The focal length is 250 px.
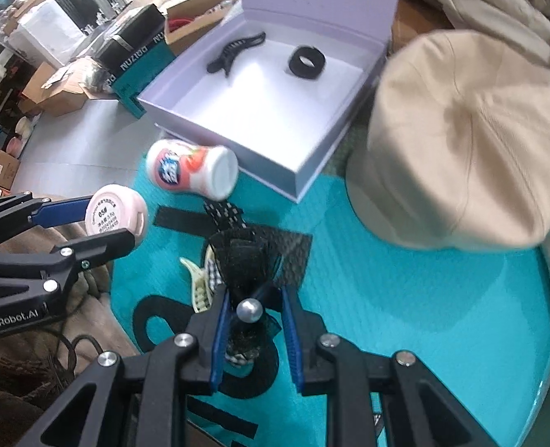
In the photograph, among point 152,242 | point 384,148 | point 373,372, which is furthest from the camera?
point 152,242

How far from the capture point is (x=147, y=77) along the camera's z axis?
0.737 m

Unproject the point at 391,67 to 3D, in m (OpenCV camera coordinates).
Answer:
(0.096, -0.127, 0.163)

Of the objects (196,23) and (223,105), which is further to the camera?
(196,23)

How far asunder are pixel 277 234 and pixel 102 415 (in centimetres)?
21.3

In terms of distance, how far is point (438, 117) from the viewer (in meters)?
0.157

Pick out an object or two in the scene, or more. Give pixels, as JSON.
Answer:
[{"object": "black mesh bow clip", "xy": [247, 262]}]

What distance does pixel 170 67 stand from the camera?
0.260 meters

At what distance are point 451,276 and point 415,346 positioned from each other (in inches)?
2.93

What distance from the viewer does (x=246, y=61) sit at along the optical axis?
0.316 m

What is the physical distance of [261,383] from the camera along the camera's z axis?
0.208 metres

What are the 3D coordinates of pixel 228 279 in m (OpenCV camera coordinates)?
(-0.024, 0.029, 0.126)

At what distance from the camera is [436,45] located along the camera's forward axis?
0.494ft

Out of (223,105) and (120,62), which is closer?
(223,105)

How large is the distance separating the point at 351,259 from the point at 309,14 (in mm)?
319

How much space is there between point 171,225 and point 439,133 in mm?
271

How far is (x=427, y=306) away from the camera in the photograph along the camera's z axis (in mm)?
198

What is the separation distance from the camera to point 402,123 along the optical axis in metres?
0.153
